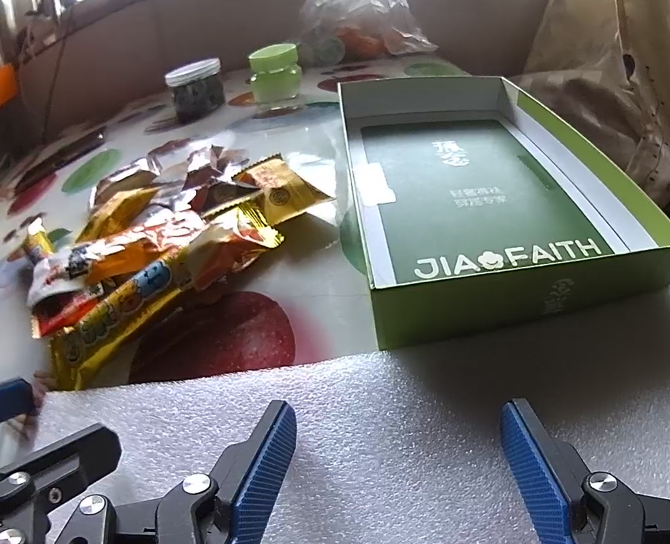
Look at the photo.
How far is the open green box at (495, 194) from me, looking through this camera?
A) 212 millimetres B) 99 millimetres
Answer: A
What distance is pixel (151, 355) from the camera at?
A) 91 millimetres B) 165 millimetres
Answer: B
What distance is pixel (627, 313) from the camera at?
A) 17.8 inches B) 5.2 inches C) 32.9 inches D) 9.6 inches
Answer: B
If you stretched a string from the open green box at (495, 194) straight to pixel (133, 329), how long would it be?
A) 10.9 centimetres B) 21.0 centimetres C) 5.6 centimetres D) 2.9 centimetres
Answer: B
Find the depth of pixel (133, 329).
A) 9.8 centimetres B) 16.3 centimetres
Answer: B
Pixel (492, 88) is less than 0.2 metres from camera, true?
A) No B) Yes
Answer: A
